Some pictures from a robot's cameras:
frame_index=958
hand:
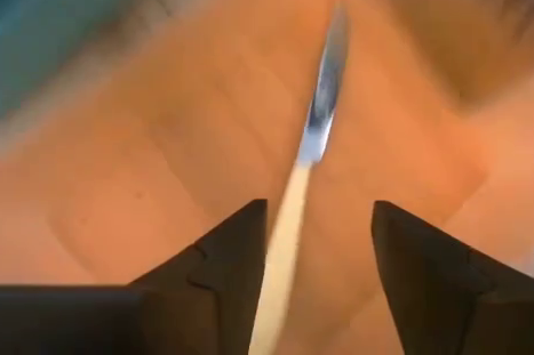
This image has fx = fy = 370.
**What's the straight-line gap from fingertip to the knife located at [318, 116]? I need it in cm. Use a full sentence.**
From the end effector fingertips to the knife located at [318, 116] it is 13.0 cm.

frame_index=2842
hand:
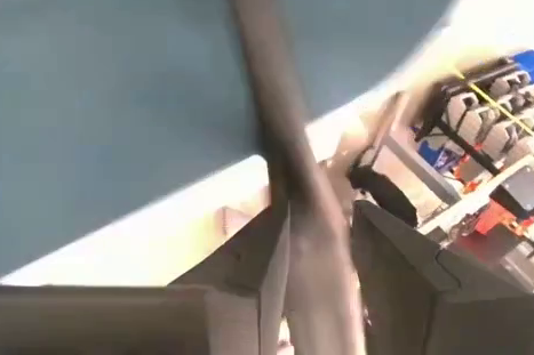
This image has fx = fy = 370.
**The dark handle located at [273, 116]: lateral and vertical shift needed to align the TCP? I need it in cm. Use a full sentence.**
The sideways and vertical offset from the gripper's axis to the dark handle located at [273, 116] is 1.7 cm to the left and 2.3 cm up.

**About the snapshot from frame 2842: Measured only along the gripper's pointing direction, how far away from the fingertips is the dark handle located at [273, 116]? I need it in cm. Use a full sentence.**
Depth-wise, along the approach, the dark handle located at [273, 116] lies in front of the fingers by 2.7 cm.

